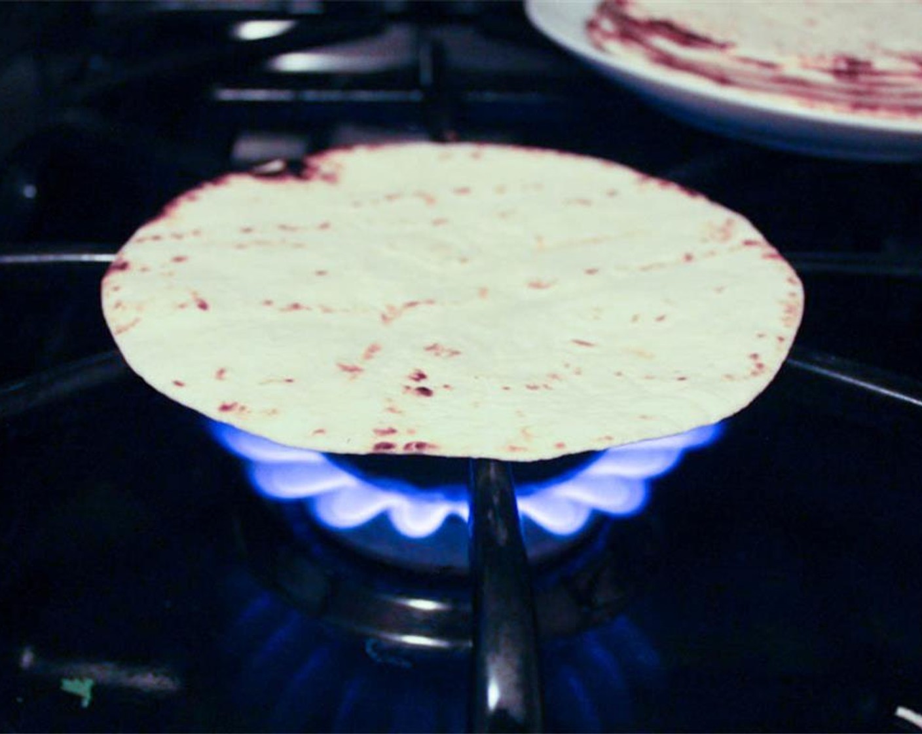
Estimate the physical length of the flour tortilla @ (451, 304) from the picture. Answer in inches. No need to be exact. Digits only.
8
How long is the burner ring physically? Answer in inches. No need to be exact. Digits only.
4
